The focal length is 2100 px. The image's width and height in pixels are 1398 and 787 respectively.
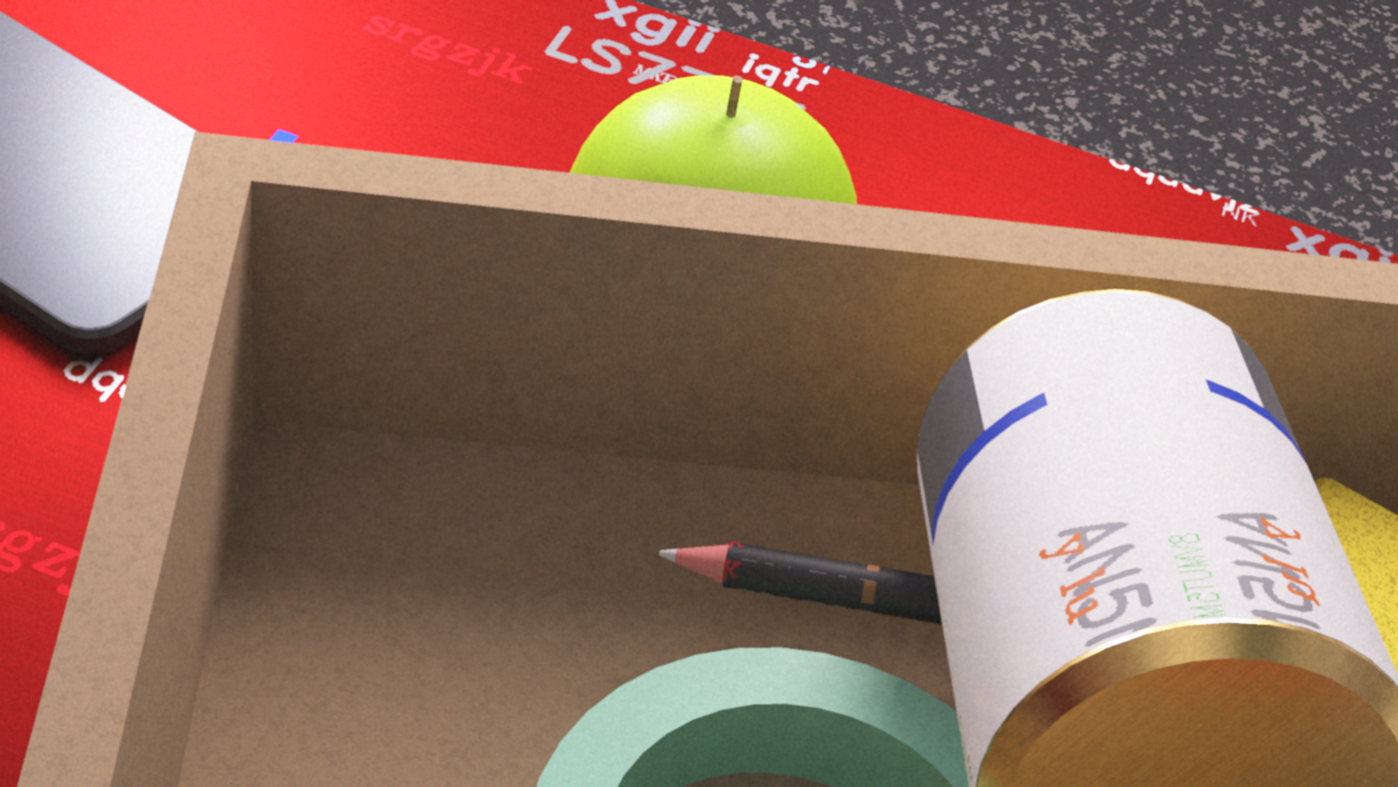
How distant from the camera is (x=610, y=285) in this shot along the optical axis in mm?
456

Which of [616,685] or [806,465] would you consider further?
[806,465]

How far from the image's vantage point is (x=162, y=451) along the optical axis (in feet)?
1.24

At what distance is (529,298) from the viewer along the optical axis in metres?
0.46

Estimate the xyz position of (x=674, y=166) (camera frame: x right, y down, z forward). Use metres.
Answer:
(-0.006, -0.052, 0.480)

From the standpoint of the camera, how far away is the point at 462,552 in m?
0.47

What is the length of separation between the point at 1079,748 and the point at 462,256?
0.18 m

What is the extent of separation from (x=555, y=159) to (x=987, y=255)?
16.2cm

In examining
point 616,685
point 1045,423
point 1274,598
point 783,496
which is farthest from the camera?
point 783,496

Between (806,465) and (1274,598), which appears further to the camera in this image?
(806,465)

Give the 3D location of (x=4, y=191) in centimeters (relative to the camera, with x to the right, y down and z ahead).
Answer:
(-17.2, -5.0, 52.0)

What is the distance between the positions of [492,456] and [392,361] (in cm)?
3.4

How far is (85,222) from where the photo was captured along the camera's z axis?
1.695 feet

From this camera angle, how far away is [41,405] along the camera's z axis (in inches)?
19.02

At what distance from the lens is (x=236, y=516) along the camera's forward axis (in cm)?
46.4

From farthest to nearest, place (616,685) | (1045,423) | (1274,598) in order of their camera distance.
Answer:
1. (616,685)
2. (1045,423)
3. (1274,598)

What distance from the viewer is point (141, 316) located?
0.50m

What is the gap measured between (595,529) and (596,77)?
175 millimetres

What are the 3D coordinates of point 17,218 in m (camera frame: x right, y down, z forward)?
(-0.167, -0.043, 0.514)

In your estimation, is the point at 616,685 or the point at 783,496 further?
the point at 783,496

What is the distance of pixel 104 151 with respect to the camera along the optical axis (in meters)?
0.54

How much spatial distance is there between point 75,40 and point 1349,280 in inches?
13.57

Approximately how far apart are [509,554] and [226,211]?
0.10m
